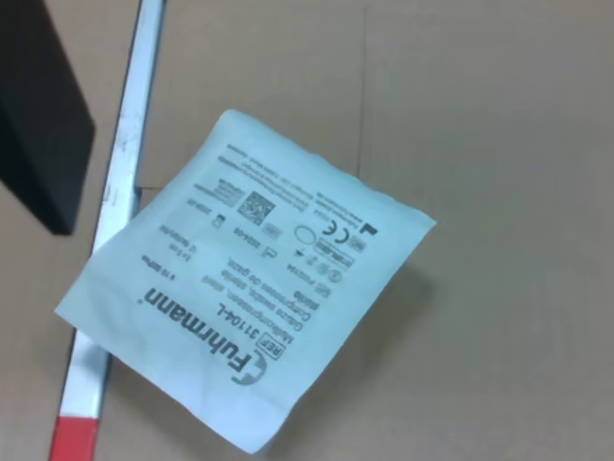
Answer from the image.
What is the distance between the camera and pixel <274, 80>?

Around 0.305 m.

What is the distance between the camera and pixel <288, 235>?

Around 0.248 m.

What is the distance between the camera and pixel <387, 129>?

Around 0.296 m.

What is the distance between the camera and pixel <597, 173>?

Around 0.288 m.

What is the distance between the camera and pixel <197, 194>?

Around 0.255 m.

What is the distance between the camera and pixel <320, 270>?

Around 0.243 m.

